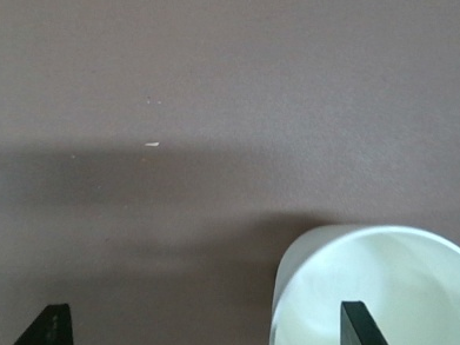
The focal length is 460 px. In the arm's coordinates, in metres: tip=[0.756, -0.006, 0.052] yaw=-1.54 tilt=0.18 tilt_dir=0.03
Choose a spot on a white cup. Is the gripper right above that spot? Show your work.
White cup: at (435, 305)
Where the gripper would land: (212, 274)
Gap right in the picture ≈ 0.097 m
Gap up in the picture ≈ -0.009 m
Picture right, in the arm's axes = (cos(yaw), sin(yaw)) = (cos(-1.54), sin(-1.54)) = (0.031, -1.000)
Picture up, in the arm's axes = (-sin(yaw), cos(yaw)) = (1.000, 0.031)
Move = gap right · picture right + gap up · picture up = 0.097 · (0.031, -1.000) + (-0.009) · (1.000, 0.031) = (-0.006, -0.097) m
Target = tip + move = (0.756, -0.006) + (-0.006, -0.097) = (0.750, -0.103) m
Length of the move = √((-0.006)² + (-0.097)²) = 0.097 m
Lined up (within 0.02 m)? 0.097 ≥ 0.02, so no
